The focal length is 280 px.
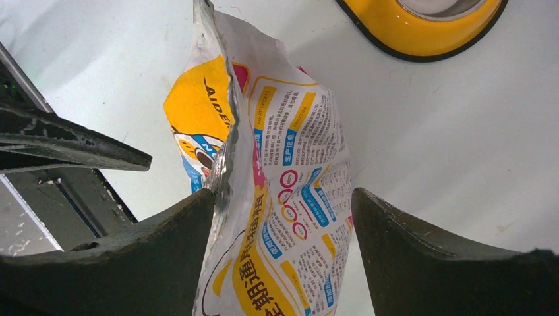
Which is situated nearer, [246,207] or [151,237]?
[151,237]

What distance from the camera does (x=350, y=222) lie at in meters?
0.32

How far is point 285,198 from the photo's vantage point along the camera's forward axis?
0.26 m

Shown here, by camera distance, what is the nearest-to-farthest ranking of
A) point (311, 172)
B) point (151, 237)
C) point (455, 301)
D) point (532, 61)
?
point (455, 301) → point (151, 237) → point (311, 172) → point (532, 61)

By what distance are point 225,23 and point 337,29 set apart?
26.4 centimetres

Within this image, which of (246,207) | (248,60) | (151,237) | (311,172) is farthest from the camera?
(311,172)

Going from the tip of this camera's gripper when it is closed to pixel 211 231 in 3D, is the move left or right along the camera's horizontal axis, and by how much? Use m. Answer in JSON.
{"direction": "left", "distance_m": 0.036}

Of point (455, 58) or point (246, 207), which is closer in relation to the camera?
point (246, 207)

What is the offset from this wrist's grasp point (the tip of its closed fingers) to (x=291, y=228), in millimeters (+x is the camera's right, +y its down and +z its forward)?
(10, 44, 104)

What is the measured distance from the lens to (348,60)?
0.39 meters

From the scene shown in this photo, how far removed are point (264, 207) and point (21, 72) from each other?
0.46 m

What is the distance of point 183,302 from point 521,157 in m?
0.47

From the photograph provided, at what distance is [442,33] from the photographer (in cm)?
35.2

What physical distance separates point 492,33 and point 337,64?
21.2cm

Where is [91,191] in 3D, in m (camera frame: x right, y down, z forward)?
(-0.291, 0.050, 0.429)

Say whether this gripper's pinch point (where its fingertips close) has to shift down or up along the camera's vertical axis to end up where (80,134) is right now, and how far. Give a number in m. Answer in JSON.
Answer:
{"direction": "up", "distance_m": 0.025}

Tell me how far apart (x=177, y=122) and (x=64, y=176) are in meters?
0.33

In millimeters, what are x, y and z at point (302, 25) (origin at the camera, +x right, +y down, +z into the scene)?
(28, -184, 391)

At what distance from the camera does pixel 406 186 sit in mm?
405

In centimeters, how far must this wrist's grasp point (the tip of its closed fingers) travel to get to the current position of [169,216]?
6.2

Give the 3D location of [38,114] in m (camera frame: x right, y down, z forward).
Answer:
(-0.067, -0.012, 0.077)

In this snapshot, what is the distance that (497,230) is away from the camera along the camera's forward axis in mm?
405

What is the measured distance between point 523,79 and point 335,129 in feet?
1.04

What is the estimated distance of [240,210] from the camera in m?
0.16

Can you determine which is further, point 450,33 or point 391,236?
point 450,33

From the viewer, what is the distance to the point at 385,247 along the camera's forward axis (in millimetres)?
100

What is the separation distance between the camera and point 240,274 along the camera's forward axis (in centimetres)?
19.3
